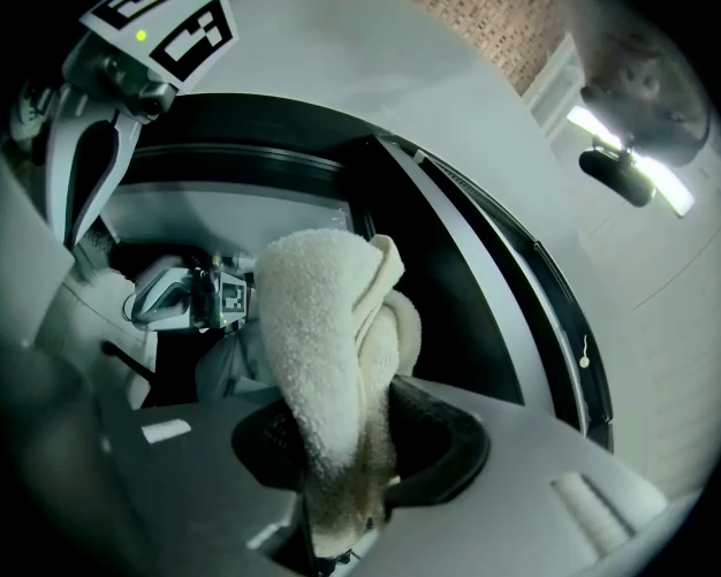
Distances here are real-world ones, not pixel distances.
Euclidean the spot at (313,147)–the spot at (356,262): 36 centimeters
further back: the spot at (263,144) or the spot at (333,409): The spot at (263,144)
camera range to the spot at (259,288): 8 centimeters
